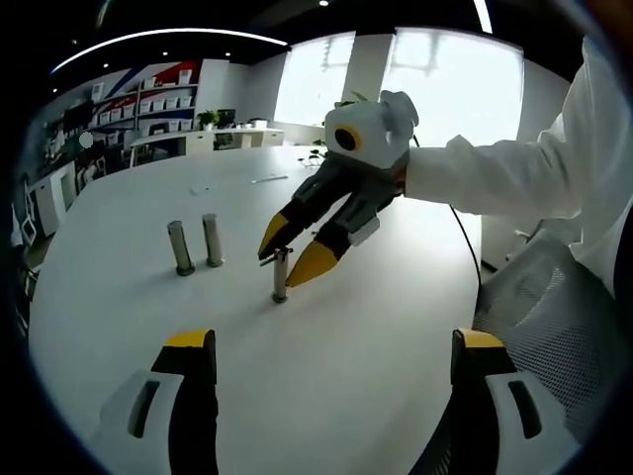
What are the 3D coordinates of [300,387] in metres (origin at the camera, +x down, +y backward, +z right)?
(0.118, -0.140, -0.024)

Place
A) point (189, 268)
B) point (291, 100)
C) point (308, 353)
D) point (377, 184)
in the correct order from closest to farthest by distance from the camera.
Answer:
point (308, 353) < point (377, 184) < point (189, 268) < point (291, 100)

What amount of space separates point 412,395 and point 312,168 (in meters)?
0.762

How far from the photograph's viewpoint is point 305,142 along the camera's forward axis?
3.419 m

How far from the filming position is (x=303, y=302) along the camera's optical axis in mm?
222

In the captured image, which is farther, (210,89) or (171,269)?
(210,89)

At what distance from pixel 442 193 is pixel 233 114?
4030 millimetres

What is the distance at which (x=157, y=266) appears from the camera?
20.8 cm

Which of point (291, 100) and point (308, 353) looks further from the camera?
point (291, 100)

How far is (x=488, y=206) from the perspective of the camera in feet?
0.650

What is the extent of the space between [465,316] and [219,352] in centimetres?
29.9

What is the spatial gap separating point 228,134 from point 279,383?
4.617m

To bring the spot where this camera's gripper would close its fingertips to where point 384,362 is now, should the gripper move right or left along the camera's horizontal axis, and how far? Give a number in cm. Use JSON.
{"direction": "right", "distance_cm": 4.8}

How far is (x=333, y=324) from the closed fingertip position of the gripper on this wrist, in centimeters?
9.2

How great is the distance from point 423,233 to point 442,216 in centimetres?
21.4

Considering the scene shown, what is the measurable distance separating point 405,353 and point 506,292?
0.709 ft

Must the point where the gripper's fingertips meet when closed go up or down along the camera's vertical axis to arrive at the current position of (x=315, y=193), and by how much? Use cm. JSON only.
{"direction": "up", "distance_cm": 10.7}

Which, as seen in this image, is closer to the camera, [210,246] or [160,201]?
[210,246]

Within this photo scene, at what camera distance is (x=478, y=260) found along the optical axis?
382 mm

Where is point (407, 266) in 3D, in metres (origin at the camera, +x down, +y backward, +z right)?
(0.039, -0.316, 0.124)

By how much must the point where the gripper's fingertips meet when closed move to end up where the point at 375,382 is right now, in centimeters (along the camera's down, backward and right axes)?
(6.5, -3.7, 3.7)

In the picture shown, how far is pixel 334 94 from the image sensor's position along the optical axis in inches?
108.16

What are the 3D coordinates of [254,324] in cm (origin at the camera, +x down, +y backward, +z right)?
(8.0, -18.5, -7.3)

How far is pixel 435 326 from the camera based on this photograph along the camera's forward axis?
217 mm

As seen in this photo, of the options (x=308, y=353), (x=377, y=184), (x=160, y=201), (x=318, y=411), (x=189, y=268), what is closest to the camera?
(x=318, y=411)

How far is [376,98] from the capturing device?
2246 mm

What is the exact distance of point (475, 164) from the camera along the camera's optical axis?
183mm
